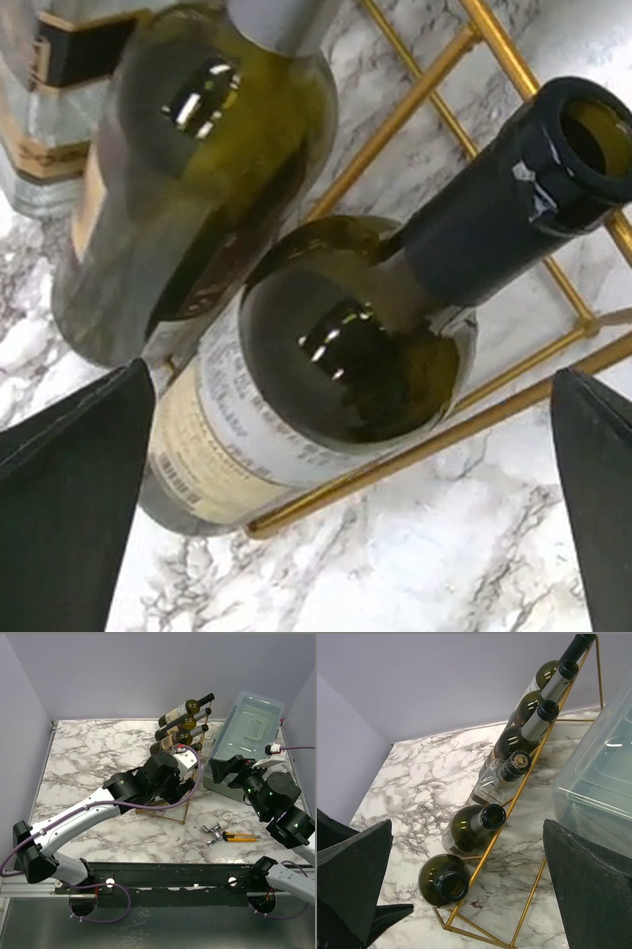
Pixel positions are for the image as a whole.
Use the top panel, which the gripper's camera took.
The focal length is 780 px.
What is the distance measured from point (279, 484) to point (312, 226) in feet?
0.304

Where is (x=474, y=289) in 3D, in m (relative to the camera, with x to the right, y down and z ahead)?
(0.038, -0.006, 0.181)

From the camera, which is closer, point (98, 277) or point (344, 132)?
point (98, 277)

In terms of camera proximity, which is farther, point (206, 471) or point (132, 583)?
point (132, 583)

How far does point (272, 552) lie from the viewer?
40.6 centimetres

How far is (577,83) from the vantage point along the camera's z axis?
14.8 centimetres

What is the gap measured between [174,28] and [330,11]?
5.4 centimetres

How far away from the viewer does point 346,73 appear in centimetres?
40.4

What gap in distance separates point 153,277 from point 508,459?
0.642ft

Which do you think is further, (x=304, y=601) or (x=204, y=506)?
(x=304, y=601)

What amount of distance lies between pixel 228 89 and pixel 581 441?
147 millimetres

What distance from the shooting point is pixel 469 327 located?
0.221 m

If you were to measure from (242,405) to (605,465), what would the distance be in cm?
14.3

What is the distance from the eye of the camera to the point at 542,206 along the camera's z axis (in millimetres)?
148

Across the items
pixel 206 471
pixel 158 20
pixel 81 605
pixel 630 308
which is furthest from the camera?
pixel 630 308

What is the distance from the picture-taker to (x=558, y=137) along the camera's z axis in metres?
0.142

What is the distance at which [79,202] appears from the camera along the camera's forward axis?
0.978ft

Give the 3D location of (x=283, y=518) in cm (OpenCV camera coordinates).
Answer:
(-1.5, 10.0, 39.0)

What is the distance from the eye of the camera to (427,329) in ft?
0.662

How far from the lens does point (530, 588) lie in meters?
0.373

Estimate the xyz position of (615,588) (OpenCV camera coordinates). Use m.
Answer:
(0.043, 0.039, 0.108)

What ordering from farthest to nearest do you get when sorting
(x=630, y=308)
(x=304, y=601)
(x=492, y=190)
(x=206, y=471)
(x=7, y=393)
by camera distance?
(x=7, y=393) > (x=304, y=601) > (x=630, y=308) > (x=206, y=471) > (x=492, y=190)

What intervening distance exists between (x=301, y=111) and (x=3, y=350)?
286 mm
